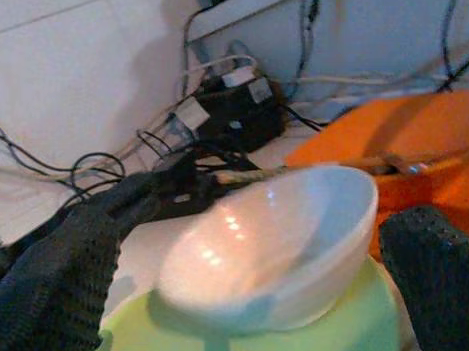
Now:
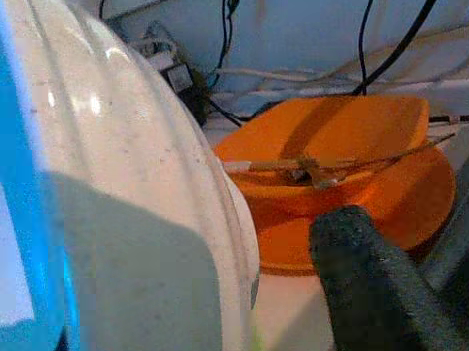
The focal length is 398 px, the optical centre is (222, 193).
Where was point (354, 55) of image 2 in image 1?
[437, 54]
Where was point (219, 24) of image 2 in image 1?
[298, 36]
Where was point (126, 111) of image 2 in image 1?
moved
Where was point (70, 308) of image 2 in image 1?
moved
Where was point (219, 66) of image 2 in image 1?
[298, 76]
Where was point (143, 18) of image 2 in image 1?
[224, 37]
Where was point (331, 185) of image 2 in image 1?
[420, 172]
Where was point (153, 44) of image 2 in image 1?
[233, 60]
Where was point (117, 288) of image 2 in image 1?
moved
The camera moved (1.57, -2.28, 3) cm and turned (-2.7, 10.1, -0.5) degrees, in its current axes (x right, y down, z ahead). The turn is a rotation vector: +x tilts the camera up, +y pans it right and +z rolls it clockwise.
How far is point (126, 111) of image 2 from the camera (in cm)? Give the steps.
Same point in image 1: it moved, so can't triangulate
Depth ≈ 7.0 cm
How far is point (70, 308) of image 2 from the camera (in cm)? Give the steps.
Same point in image 1: it moved, so can't triangulate
Depth ≈ 5.6 cm
